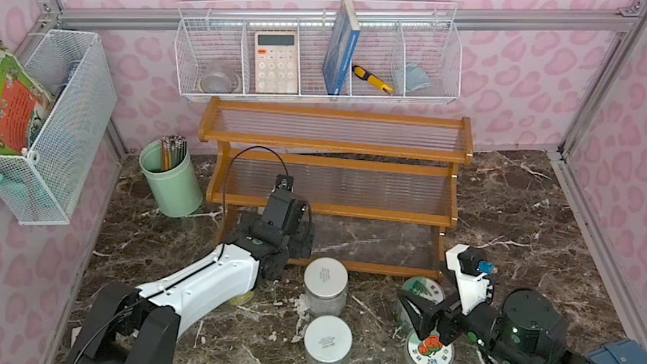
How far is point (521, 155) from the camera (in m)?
1.22
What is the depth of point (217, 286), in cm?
57.2
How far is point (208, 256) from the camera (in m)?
0.62
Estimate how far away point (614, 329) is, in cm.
91.6
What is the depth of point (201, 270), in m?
0.57
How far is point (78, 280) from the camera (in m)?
1.05
